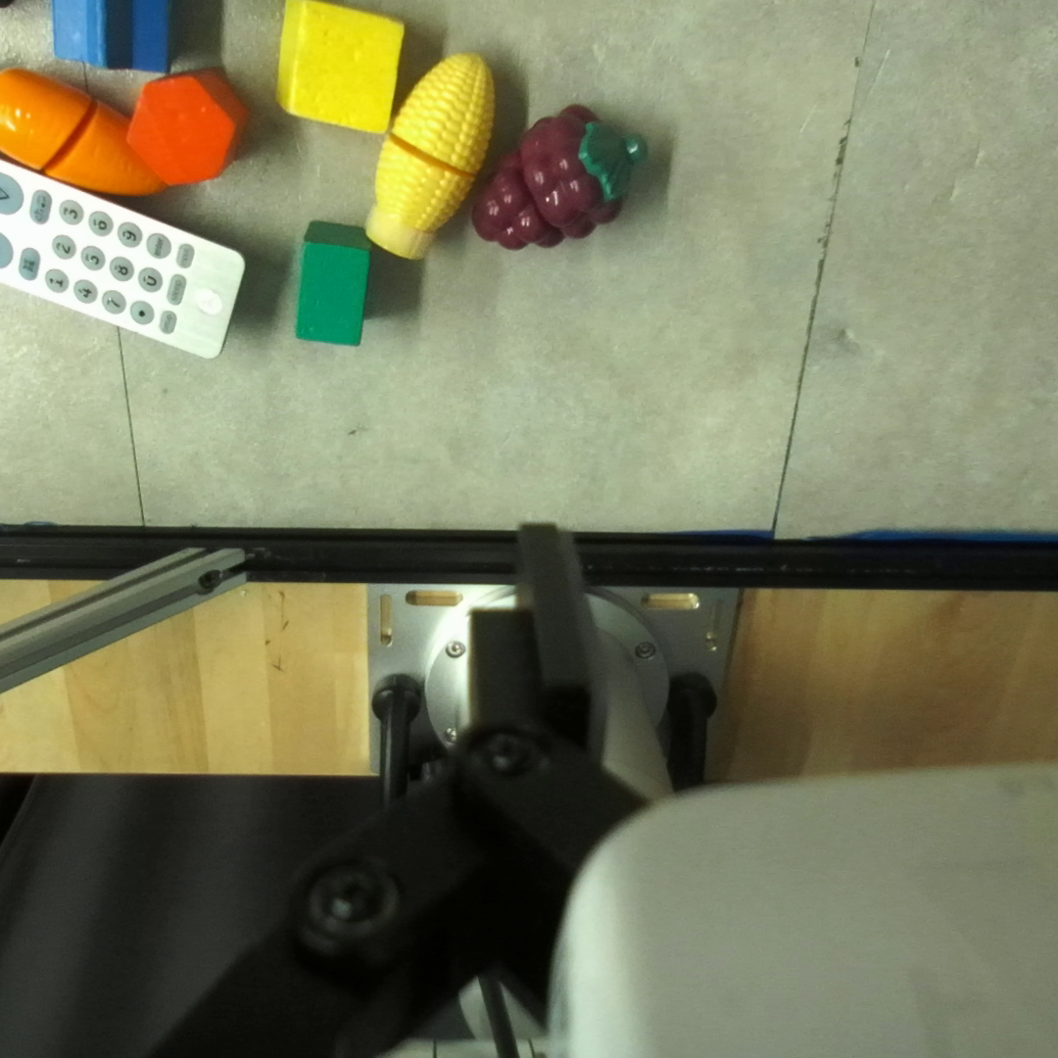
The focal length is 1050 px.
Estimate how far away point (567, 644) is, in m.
0.117
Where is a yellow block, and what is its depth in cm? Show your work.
Pixel: (340, 45)
Edge pixels: (279, 56), (395, 73)
Size in pixels = √((395 - 279)² + (73 - 56)²) = 117 px
True size ≈ 4.5 cm
Depth = focal length · true size / size in pixels = 1050 · 4.5 / 117 = 40.4 cm
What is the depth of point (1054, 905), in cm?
7.0
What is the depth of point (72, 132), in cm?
39.6
